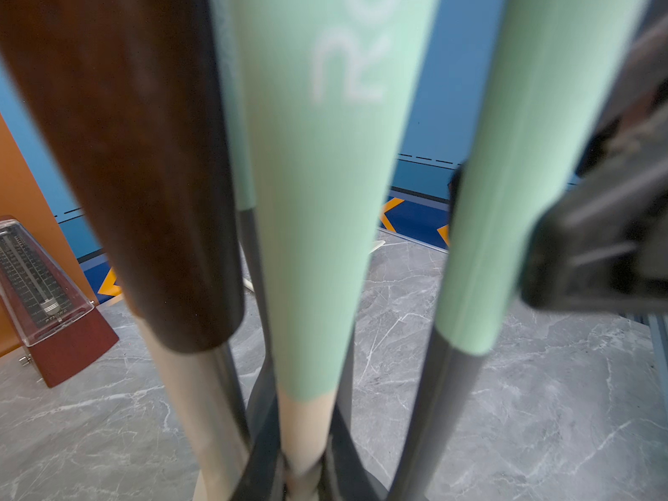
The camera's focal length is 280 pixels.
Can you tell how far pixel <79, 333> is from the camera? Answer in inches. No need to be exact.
14
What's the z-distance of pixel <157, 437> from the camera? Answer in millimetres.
306
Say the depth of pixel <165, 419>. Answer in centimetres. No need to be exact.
32
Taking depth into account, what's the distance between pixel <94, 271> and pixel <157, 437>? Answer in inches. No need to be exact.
13
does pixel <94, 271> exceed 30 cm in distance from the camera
yes
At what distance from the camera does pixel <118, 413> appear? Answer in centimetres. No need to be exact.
32
